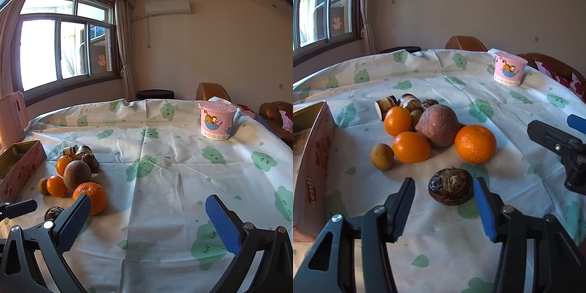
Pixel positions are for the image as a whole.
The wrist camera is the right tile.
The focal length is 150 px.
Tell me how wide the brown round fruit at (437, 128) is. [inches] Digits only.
1.8

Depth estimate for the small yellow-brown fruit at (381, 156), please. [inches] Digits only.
5.5

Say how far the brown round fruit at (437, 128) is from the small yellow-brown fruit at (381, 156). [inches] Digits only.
2.5

